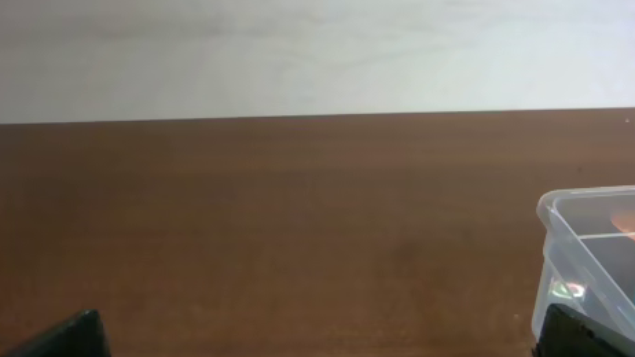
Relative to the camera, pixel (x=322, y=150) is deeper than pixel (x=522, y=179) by 3.0 inches.
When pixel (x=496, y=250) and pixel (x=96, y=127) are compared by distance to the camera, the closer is pixel (x=496, y=250).
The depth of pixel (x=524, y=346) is 11.3 inches.
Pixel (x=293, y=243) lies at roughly 15.4 inches from the camera.
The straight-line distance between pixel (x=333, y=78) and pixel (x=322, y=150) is 4.7 inches.
